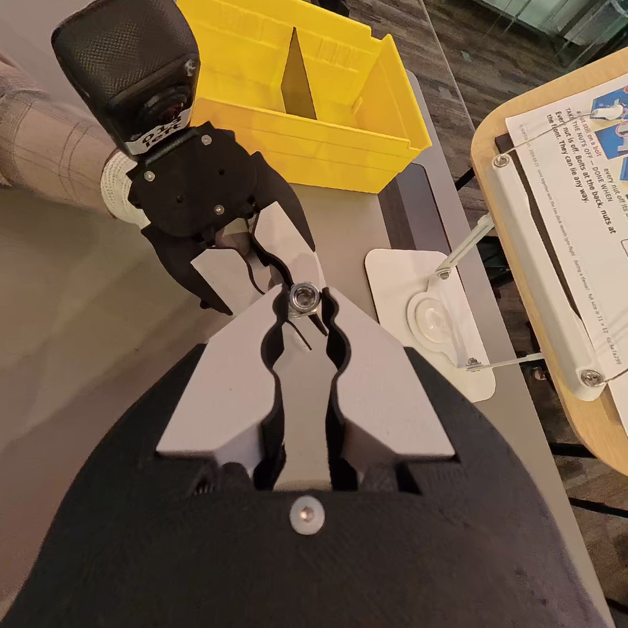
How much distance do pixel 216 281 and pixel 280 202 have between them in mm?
66

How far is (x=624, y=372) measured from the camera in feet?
0.678

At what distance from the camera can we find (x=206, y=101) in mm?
265

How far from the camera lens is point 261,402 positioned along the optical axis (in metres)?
0.074

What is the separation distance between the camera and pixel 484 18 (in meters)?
4.179

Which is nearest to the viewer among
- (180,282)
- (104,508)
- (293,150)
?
(104,508)

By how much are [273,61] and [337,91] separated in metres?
0.114

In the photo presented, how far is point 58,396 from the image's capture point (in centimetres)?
22.9

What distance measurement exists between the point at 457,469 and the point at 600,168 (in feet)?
1.030

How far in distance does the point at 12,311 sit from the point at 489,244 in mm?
2613

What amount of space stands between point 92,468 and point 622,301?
32.0 centimetres

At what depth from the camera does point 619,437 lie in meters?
0.205

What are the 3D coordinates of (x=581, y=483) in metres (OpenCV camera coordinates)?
(1.739, 1.115, 1.915)

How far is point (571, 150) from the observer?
25.6 cm

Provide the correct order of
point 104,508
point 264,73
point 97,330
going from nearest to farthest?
1. point 104,508
2. point 97,330
3. point 264,73

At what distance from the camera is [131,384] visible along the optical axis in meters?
0.251

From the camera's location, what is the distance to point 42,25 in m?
0.340

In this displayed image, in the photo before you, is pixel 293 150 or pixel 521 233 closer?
pixel 521 233

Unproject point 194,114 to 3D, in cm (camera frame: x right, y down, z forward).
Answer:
(-11.8, -19.3, 27.8)

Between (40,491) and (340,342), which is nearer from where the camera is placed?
(340,342)

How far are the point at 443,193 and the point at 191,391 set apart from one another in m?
0.571

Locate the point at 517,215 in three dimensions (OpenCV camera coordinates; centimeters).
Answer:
(16.6, -8.0, 24.3)

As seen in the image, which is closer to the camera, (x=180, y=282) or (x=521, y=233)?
(x=180, y=282)
